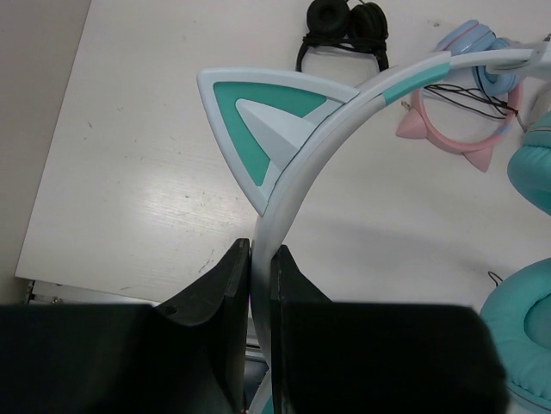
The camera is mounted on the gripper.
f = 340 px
Operator: Quick sanity check: the spot at <460, 199> more than 50 inches out from the camera?
Robot: no
Operator: What's the camera depth reading for the spot at <119, 257>?
Robot: Depth: 19.6 inches.
Operator: Guess how far the spot at <212, 359> is from the lens.
Robot: It's 2.5 inches away.
Operator: Range to the spot at <25, 97>?
Robot: I'd say 17.0 inches.
Operator: Find the depth of the spot at <246, 371>.
Robot: I'd say 19.5 inches.
Operator: How much farther into the scene does the spot at <364, 155> lie than the spot at <530, 278>?
Robot: The spot at <364, 155> is farther by 15.1 inches.
Operator: From the spot at <530, 278>, how far is the spot at <119, 257>?
Robot: That's roughly 19.2 inches.
